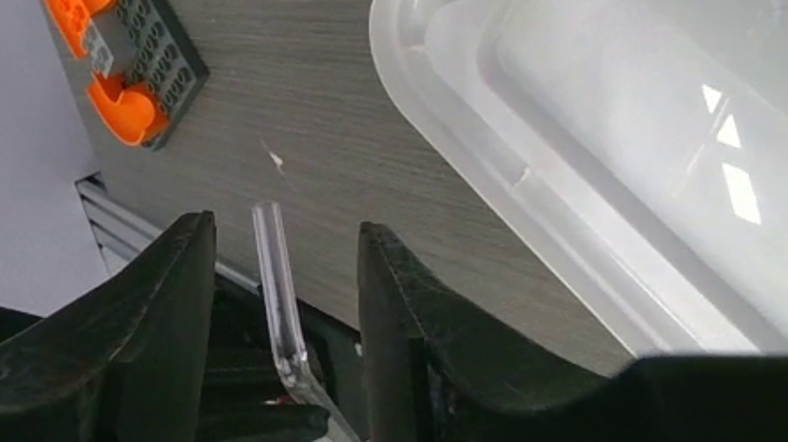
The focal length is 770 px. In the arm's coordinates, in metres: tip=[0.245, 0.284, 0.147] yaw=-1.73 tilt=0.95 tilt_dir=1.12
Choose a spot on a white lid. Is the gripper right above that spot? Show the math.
White lid: pixel (733, 110)
Going straight down, the gripper lands at: (661, 42)
Error right in the picture ≈ 0.024 m
Error up in the picture ≈ -0.010 m
Picture right, in the arm's axes = (cos(yaw), sin(yaw)) = (cos(-1.73), sin(-1.73)) = (-0.159, -0.987)
Picture up, in the arm's axes = (-sin(yaw), cos(yaw)) = (0.987, -0.159)
Move = error right × picture right + error up × picture up = 0.024 × (-0.159, -0.987) + (-0.010) × (0.987, -0.159) = (-0.014, -0.022) m
Target = tip + move = (0.245, 0.284) + (-0.014, -0.022) = (0.231, 0.262) m
Length of the move = √((-0.014)² + (-0.022)²) = 0.026 m
Lined up (within 0.02 m)? 0.026 ≥ 0.02, so no
